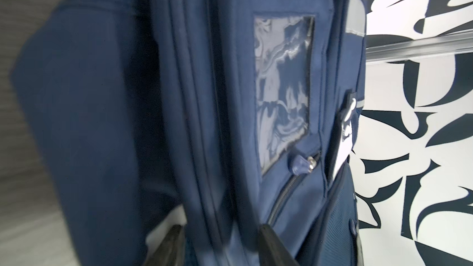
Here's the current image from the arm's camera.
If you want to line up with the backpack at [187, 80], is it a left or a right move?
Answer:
left
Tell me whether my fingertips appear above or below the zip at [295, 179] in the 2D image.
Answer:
below
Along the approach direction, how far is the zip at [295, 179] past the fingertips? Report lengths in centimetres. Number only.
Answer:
4.8
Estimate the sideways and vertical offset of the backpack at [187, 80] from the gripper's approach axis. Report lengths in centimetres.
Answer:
left: 1.1; up: 7.2
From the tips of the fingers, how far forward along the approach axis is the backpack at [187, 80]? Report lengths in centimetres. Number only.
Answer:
0.9
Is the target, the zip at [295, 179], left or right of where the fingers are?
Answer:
right
